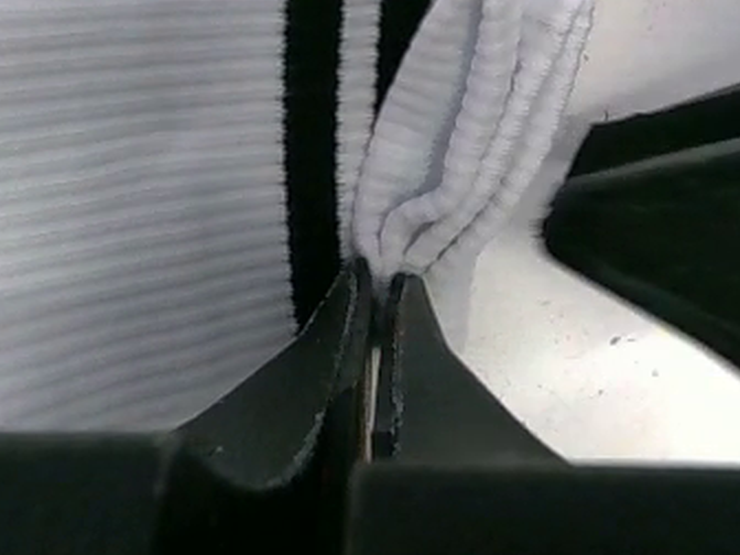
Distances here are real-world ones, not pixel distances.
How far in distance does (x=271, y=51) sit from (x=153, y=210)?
0.030 m

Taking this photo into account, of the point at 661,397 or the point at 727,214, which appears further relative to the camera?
the point at 661,397

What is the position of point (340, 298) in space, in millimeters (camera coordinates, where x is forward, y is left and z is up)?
(128, 4, -3)

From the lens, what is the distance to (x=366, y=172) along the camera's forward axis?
0.144 meters

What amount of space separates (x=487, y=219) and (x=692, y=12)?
0.263 ft

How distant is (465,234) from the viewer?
5.93 inches

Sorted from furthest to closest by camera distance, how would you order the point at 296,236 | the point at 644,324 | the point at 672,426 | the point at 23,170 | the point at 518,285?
1. the point at 672,426
2. the point at 644,324
3. the point at 518,285
4. the point at 296,236
5. the point at 23,170

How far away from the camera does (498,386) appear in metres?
0.192

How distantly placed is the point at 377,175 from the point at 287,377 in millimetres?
55

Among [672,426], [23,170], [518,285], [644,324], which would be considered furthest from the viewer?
[672,426]

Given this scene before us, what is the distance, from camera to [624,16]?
0.174 m

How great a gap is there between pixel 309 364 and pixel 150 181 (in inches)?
1.80

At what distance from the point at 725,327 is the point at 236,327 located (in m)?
0.078

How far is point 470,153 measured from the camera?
0.139 metres

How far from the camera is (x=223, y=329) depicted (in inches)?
5.75

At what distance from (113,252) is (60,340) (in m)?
0.015

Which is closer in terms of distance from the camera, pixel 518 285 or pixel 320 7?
pixel 320 7

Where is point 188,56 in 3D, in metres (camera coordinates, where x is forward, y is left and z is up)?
(0.125, 0.027, 0.033)

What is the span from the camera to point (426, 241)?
148mm

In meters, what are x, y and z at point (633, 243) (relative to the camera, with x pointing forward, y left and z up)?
(0.132, -0.041, 0.005)

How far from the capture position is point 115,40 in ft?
0.394

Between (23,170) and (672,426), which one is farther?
(672,426)

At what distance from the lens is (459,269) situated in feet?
0.519
